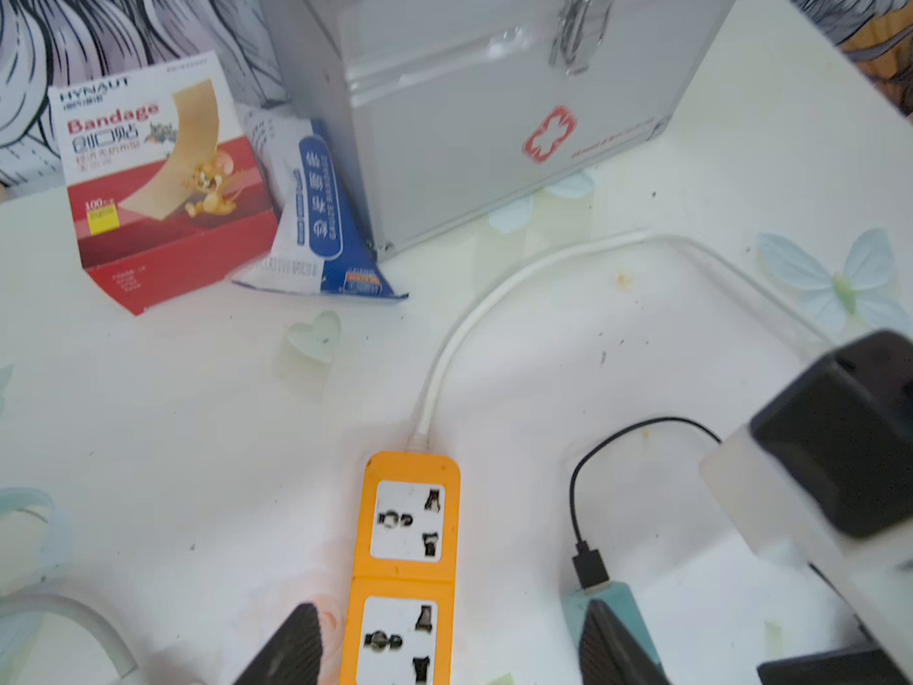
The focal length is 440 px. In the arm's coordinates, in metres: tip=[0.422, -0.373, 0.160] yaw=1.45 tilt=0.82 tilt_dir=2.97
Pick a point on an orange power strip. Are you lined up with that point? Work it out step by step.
Orange power strip: pixel (400, 615)
Where the gripper would land if lowered vertically: (441, 587)
Error right in the image ≈ -0.019 m
Error up in the image ≈ -0.010 m
Image right, in the arm's axes = (cos(yaw), sin(yaw)) = (cos(1.45), sin(1.45)) = (0.121, 0.993)
Image up, in the arm's axes = (-sin(yaw), cos(yaw)) = (-0.993, 0.121)
Move = error right × image right + error up × image up = -0.019 × (0.121, 0.993) + (-0.010) × (-0.993, 0.121) = (0.008, -0.020) m
New position = tip + move = (0.422, -0.373) + (0.008, -0.020) = (0.430, -0.393) m
Distance to move = √(0.008² + (-0.020)²) = 0.022 m
Lined up (within 0.02 m)? 0.022 ≥ 0.02, so no
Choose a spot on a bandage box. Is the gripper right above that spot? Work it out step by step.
Bandage box: pixel (173, 219)
Where the gripper would land if lowered vertically: (441, 587)
Error right in the image ≈ -0.151 m
Error up in the image ≈ 0.179 m
Image right, in the arm's axes = (cos(yaw), sin(yaw)) = (cos(1.45), sin(1.45)) = (0.121, 0.993)
Image up, in the arm's axes = (-sin(yaw), cos(yaw)) = (-0.993, 0.121)
Move = error right × image right + error up × image up = -0.151 × (0.121, 0.993) + 0.179 × (-0.993, 0.121) = (-0.196, -0.128) m
New position = tip + move = (0.422, -0.373) + (-0.196, -0.128) = (0.226, -0.501) m
Distance to move = √((-0.196)² + (-0.128)²) = 0.234 m
Lined up (within 0.02 m)? 0.234 ≥ 0.02, so no
